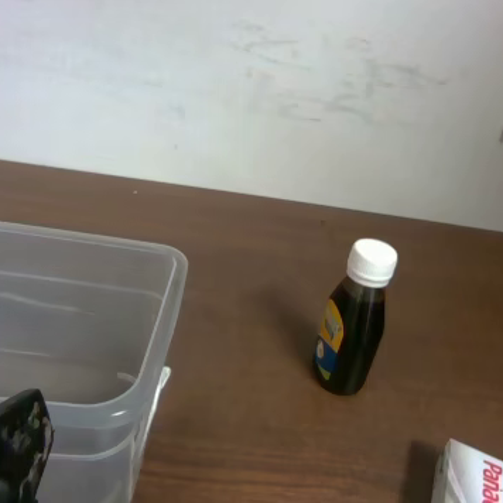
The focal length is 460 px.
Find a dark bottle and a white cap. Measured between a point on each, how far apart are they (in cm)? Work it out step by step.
Dark bottle: pixel (349, 339), depth ≈ 31.3 cm
White cap: pixel (375, 256), depth ≈ 29.4 cm
Offset across the image ≈ 5.9 cm
Depth offset = 31.3 − 29.4 = 1.9 cm
Distance = √(offset across the image² + depth offset²) = √(5.9² + 1.9²) = 6.2 cm
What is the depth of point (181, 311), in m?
0.389
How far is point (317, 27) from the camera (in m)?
0.542
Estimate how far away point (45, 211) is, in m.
0.507
